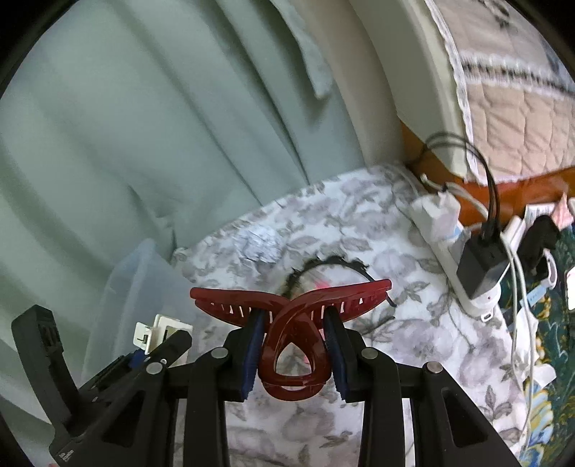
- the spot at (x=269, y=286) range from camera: 14.1 inches.
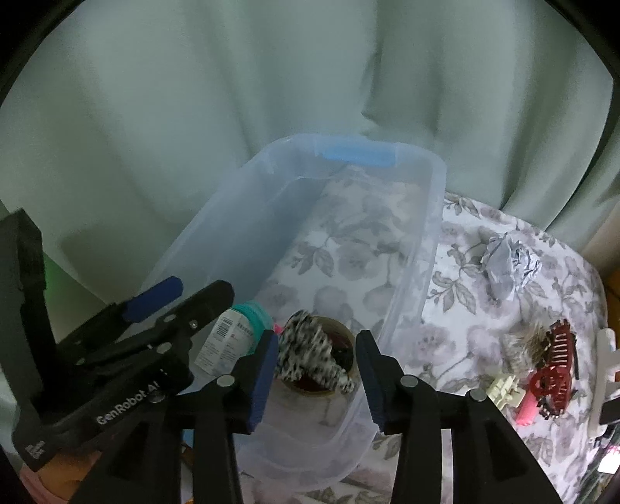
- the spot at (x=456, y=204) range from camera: 14.4 inches.
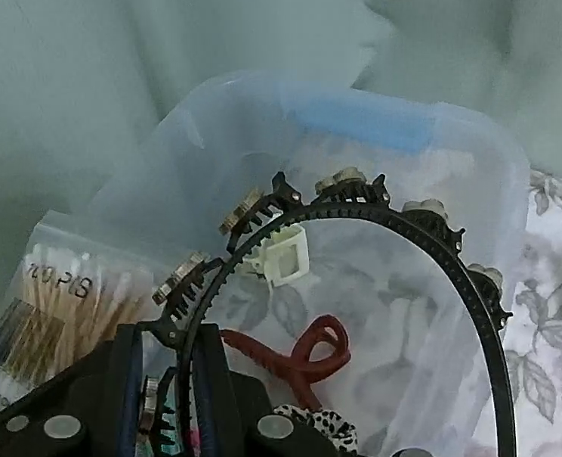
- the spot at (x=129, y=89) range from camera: 12.1 inches.
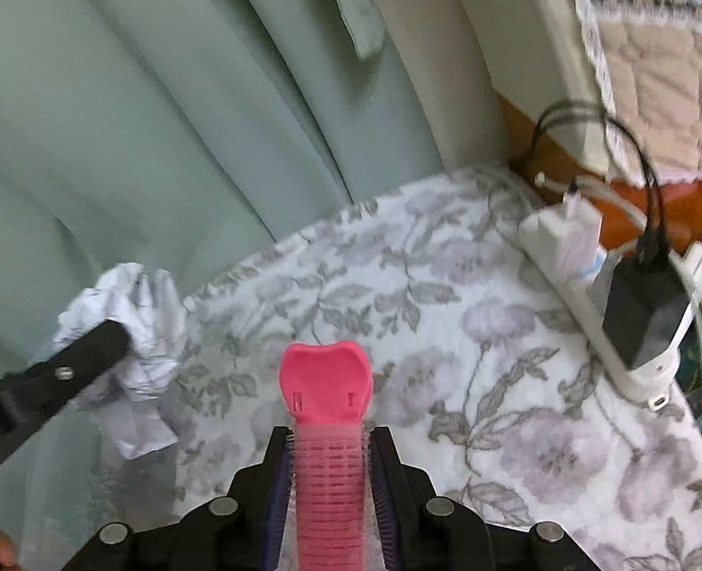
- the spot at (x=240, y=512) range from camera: 2.5 inches.
